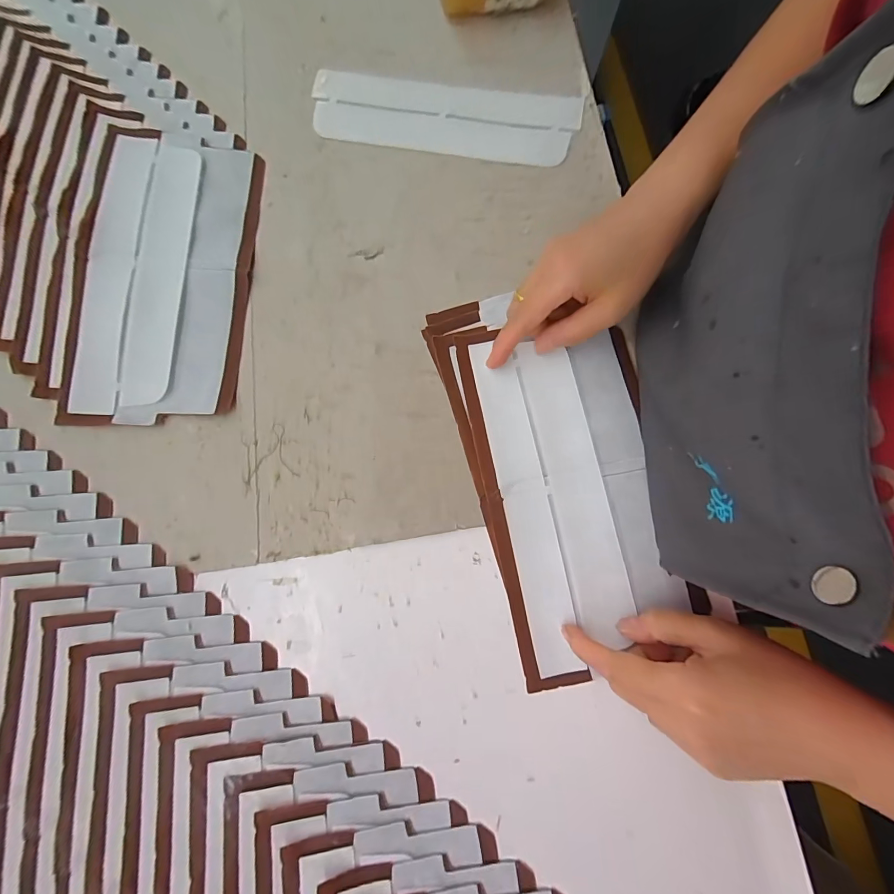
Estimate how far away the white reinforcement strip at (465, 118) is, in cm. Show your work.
Opposite edges: (312, 98), (581, 127)
Physical size ≈ 23.0 cm
Size in pixels = √((581 - 312)² + (127 - 98)²) = 271 px
Focal length ≈ 400 px
Distance from the camera = focal length · physical size / size in pixels = 400 · 23.0 / 271 = 33.9 cm
